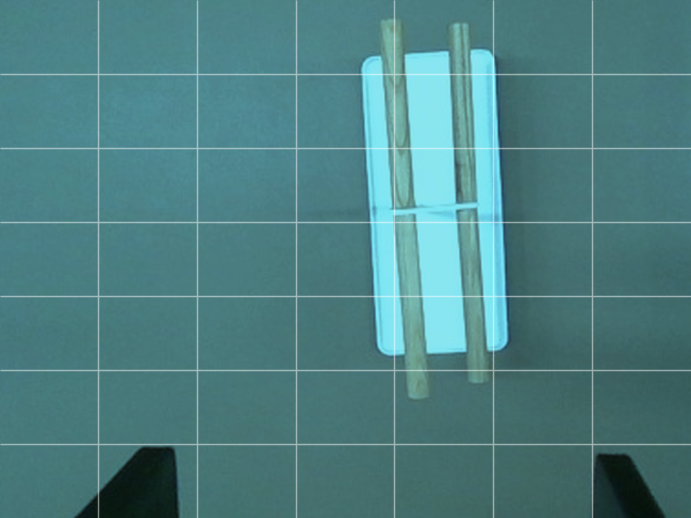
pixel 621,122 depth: 539 mm
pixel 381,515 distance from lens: 603 mm
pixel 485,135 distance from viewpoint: 552 mm
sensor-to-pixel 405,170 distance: 441 mm
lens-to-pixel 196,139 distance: 598 mm
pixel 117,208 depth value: 614 mm
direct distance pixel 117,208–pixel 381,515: 339 mm
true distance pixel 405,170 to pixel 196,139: 228 mm
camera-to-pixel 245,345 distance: 608 mm
